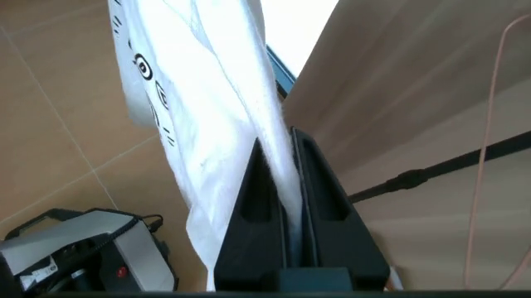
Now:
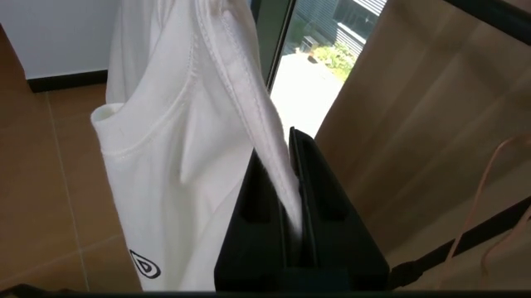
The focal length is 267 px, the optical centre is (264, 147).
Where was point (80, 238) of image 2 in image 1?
[89, 160]
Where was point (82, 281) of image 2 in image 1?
[105, 196]
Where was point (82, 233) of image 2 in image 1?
[89, 155]
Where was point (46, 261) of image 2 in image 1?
[65, 184]
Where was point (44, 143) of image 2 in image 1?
[10, 65]
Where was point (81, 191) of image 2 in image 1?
[73, 114]
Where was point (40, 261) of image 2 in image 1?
[60, 184]
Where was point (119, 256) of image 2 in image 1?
[131, 170]
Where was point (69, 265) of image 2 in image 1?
[88, 184]
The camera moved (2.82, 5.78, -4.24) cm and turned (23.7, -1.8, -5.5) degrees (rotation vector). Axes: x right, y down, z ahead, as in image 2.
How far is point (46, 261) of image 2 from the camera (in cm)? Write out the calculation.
In image 1: (65, 184)
Lens distortion: too large to triangulate
Depth ≈ 102.1 cm
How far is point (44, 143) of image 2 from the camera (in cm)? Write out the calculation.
In image 1: (10, 65)
Lens distortion: too large to triangulate
Depth ≈ 135.7 cm
